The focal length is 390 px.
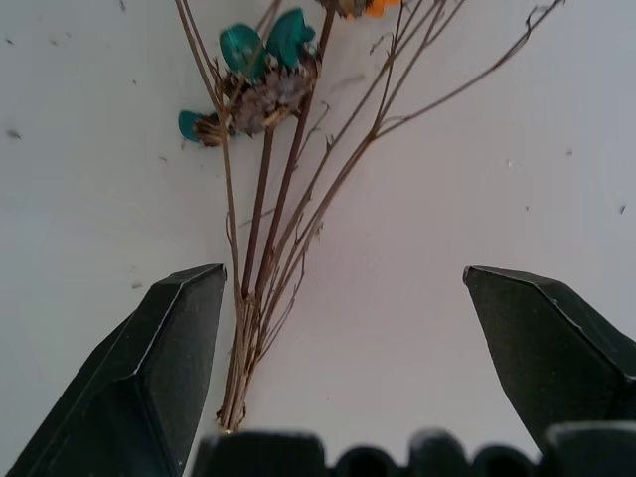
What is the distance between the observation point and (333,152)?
152 millimetres

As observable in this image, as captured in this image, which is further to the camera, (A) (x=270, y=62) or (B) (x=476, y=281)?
(A) (x=270, y=62)

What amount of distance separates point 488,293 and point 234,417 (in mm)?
111

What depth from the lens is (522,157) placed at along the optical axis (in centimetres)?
17.1

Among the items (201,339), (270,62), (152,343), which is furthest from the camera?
(270,62)

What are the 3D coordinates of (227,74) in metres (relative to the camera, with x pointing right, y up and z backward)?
(-0.029, 0.055, -0.130)

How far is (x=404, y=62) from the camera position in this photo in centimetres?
15.0

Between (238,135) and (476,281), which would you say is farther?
(238,135)

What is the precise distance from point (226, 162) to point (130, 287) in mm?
58

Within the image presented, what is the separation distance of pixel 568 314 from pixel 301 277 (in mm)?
100

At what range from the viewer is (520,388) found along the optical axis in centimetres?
8.1

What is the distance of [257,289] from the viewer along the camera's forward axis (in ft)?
0.478

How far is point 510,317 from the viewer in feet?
0.277

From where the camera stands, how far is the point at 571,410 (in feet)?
0.221

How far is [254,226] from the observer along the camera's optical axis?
0.150 meters

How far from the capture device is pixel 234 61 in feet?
0.410

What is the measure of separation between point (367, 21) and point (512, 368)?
128 millimetres

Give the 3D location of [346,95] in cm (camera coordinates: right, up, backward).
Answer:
(1.3, 5.4, -15.0)

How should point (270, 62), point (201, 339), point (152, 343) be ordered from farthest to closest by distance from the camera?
1. point (270, 62)
2. point (201, 339)
3. point (152, 343)

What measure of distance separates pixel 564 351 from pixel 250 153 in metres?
0.116

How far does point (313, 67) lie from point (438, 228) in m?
0.082

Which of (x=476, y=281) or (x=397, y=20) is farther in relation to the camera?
(x=397, y=20)

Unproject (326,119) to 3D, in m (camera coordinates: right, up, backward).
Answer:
(0.005, 0.045, -0.150)
